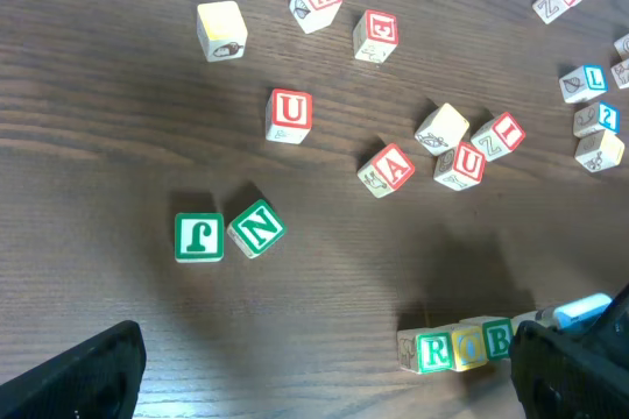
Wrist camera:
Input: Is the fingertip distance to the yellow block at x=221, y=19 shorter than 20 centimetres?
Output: no
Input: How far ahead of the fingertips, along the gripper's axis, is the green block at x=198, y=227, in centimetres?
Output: About 14.7 centimetres along the axis.
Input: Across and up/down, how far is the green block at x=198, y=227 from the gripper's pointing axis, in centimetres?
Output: Shift 8.2 centimetres left and 4.8 centimetres down.
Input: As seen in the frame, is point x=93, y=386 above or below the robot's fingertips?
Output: Point x=93, y=386 appears below the robot's fingertips in the frame.
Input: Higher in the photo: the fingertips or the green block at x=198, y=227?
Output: In the photo, the green block at x=198, y=227 appears higher than the fingertips.
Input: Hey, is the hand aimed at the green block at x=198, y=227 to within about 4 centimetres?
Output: no
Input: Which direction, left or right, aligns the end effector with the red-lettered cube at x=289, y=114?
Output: That's left.
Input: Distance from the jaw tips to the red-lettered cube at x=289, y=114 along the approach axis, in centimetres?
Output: Around 21.8 centimetres to go.
